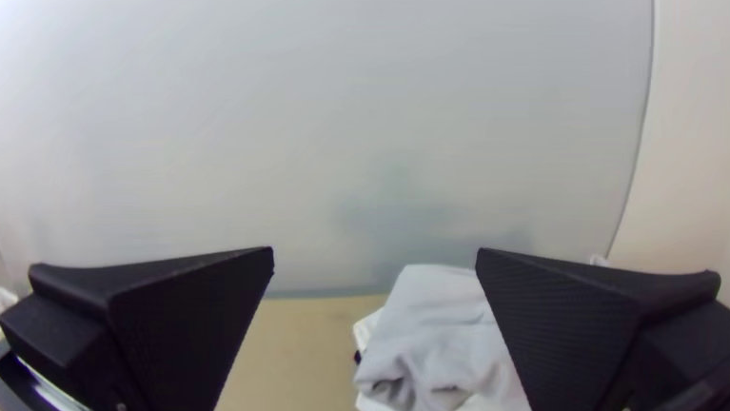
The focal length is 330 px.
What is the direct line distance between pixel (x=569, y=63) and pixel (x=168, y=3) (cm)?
57.8 centimeters.
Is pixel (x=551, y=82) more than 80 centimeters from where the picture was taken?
No.
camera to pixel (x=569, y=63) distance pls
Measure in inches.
15.2 inches.
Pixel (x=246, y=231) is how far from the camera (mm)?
506 millimeters.
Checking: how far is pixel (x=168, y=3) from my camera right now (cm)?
31.1 centimeters.
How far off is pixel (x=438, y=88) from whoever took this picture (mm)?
404 millimeters.
